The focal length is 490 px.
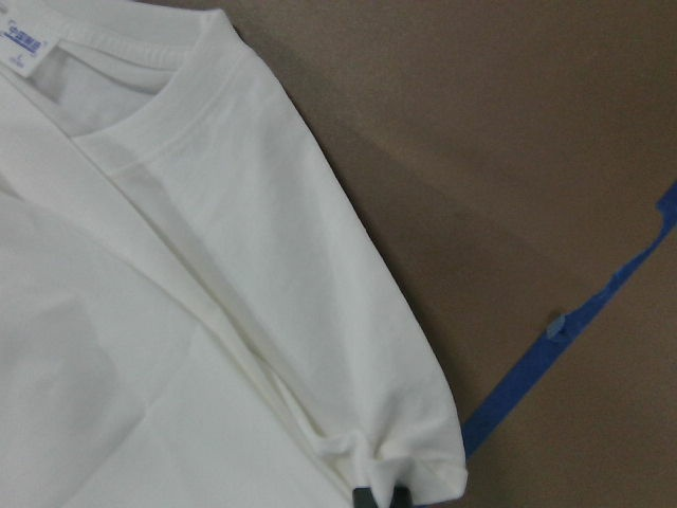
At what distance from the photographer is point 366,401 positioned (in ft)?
0.529

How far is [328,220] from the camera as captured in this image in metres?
0.190

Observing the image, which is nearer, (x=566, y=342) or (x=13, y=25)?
(x=566, y=342)

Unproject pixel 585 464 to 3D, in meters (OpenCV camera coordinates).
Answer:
(0.094, 0.081, 0.186)

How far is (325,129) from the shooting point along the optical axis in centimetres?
20.7

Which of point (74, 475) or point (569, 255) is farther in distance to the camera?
point (74, 475)

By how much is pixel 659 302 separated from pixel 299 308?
0.436 feet

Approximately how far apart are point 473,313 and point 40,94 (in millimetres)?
217

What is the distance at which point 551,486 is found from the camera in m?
0.189

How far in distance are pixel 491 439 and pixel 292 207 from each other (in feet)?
0.397

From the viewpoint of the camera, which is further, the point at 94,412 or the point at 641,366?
the point at 94,412

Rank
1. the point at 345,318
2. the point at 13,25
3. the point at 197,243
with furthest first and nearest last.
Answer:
the point at 13,25, the point at 197,243, the point at 345,318

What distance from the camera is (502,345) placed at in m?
0.192

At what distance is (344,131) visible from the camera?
205 mm

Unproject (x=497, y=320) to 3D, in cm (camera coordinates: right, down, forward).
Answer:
(6.2, 2.7, 19.3)

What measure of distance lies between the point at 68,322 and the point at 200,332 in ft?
0.216

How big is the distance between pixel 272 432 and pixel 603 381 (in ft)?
0.412

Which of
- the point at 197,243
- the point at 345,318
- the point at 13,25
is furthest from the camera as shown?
the point at 13,25

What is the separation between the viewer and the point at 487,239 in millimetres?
193

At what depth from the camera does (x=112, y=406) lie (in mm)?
210

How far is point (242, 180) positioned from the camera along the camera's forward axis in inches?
7.82

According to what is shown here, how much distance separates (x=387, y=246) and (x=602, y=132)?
91mm

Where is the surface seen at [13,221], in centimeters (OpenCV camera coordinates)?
(-14.7, -1.4, 21.9)
